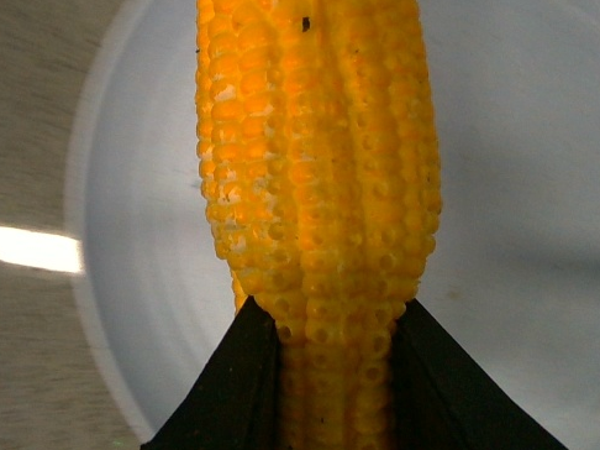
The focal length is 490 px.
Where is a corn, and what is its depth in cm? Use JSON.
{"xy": [320, 165], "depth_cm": 8.0}
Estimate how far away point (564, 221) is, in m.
0.140
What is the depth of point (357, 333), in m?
0.079
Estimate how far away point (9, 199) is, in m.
0.206
